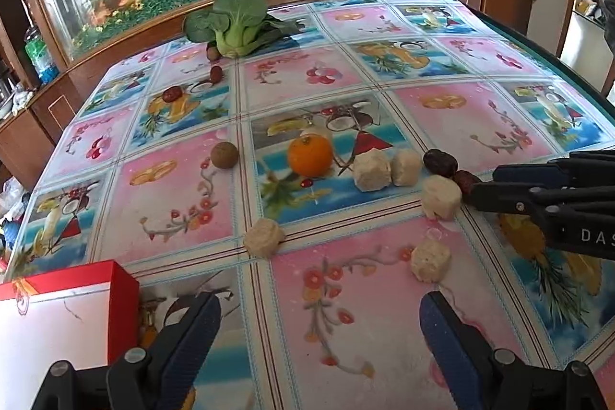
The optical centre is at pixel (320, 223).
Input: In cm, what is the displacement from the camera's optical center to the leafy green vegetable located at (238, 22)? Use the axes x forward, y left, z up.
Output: (33.1, 11.1, 27.0)
